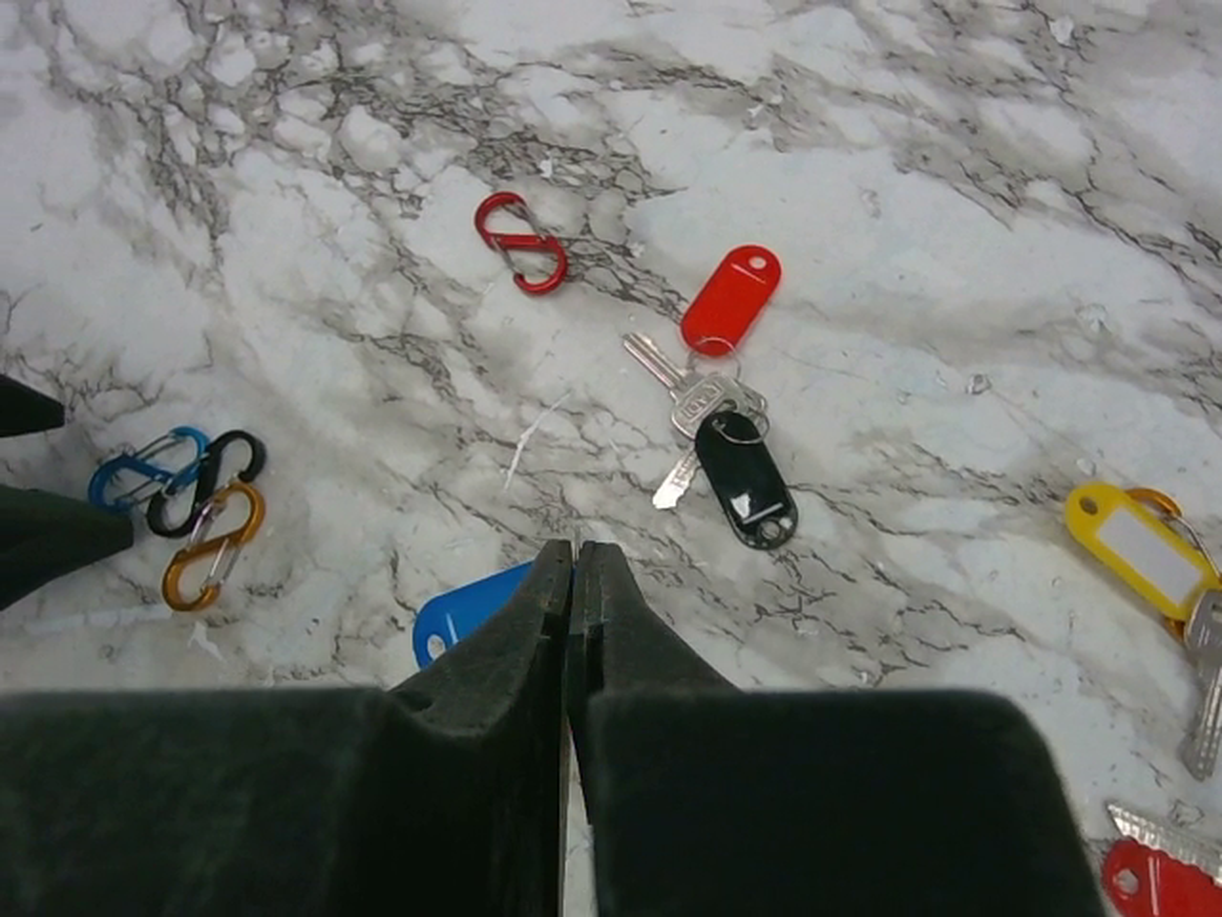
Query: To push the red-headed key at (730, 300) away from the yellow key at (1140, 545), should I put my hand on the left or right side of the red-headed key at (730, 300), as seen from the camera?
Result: Right.
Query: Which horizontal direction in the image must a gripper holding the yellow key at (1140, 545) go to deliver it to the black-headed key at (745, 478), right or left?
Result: Left.
